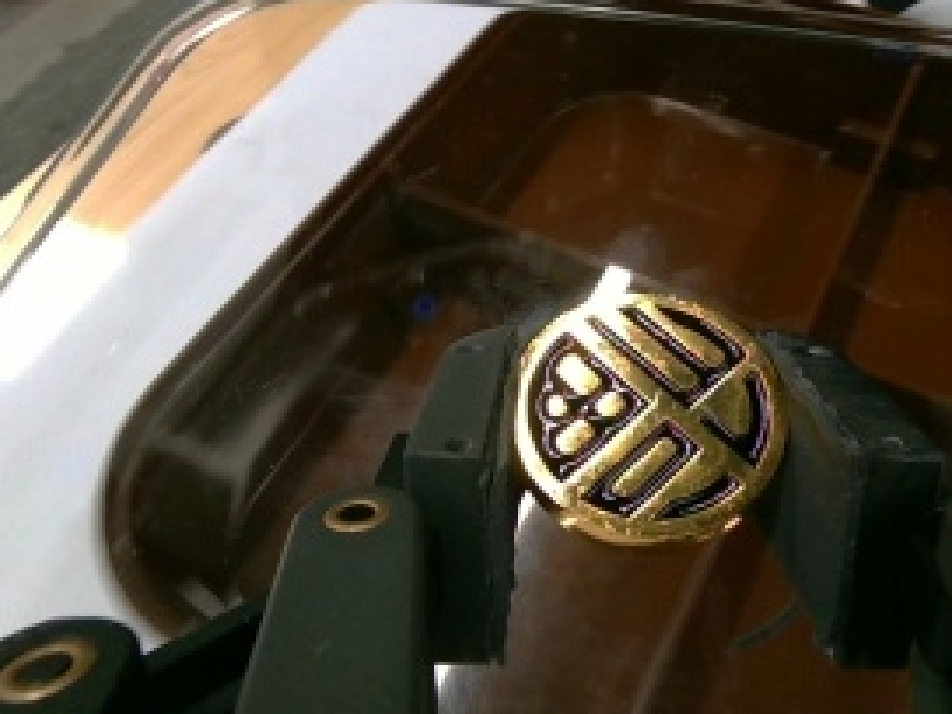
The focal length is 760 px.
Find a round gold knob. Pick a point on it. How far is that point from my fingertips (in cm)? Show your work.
Where the fingertips would meet: at (635, 400), depth ≈ 11.4 cm
Round gold knob: at (638, 418), depth ≈ 9.2 cm
Forward = object depth - fingertip depth = 9.2 - 11.4 = -2.2 cm
Right of the fingertips ≈ -0.1 cm
Down from the fingertips ≈ 0.1 cm
Total distance = sqrt(forward^2 + right^2 + down^2) = sqrt((-2.2)^2 + (-0.1)^2 + 0.1^2) = 2.2 cm
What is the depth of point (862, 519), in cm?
7.4
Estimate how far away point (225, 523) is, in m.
0.210
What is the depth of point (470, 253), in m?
0.231
